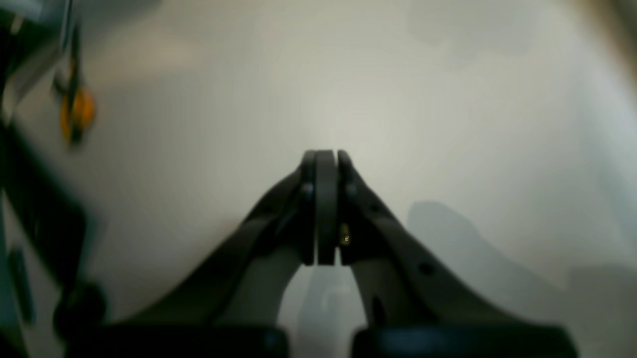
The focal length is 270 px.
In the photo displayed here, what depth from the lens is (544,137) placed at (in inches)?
6.32

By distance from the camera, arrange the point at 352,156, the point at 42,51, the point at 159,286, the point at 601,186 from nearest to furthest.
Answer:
1. the point at 601,186
2. the point at 352,156
3. the point at 159,286
4. the point at 42,51

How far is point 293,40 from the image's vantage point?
9.65 inches

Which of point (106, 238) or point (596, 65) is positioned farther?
point (106, 238)

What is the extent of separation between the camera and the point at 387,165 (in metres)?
0.20

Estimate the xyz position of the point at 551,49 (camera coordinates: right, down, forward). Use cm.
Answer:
(13.7, -8.0, 16.0)

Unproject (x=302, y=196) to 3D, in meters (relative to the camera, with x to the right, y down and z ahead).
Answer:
(-0.007, 0.005, 0.095)

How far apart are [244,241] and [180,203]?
10.52 inches

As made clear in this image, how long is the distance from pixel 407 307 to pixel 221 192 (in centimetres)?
25.0

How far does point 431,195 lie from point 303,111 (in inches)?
4.99

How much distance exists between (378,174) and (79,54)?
488 mm

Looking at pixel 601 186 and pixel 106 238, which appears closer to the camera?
pixel 601 186

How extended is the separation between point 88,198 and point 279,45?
347 millimetres

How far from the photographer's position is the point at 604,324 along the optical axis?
0.481ft

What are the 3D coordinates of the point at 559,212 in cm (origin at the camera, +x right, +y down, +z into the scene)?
(13.7, 1.8, 15.5)

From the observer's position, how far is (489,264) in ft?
0.56

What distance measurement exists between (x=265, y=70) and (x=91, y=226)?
0.33m

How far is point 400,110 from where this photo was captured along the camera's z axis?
0.20m

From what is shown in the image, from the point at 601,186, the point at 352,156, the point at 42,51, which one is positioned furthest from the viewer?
the point at 42,51

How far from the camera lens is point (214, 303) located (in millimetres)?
54

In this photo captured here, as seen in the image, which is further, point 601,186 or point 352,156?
point 352,156

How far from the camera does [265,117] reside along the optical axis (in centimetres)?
25.6

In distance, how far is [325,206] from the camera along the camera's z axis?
0.322 ft
